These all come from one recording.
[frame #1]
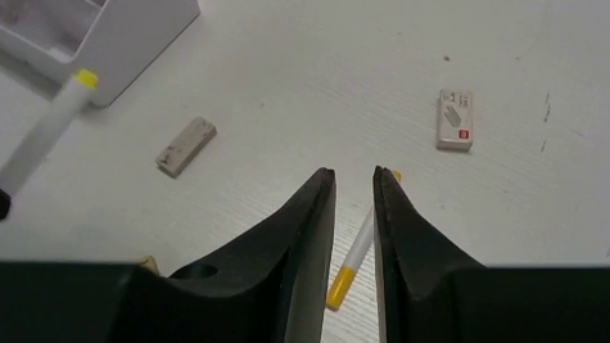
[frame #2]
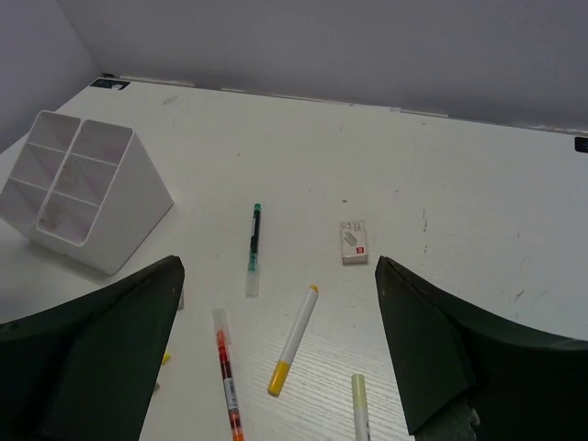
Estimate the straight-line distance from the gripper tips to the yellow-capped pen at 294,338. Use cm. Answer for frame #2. around 25.6 centimeters
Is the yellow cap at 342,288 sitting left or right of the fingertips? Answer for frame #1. left
